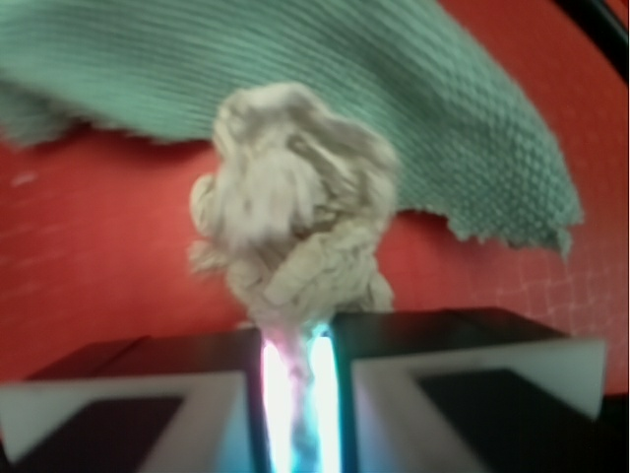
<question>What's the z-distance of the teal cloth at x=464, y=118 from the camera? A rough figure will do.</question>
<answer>6 centimeters</answer>
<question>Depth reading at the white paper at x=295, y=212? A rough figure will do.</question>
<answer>7 centimeters</answer>
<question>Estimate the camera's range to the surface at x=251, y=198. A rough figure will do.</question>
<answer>7 centimeters</answer>
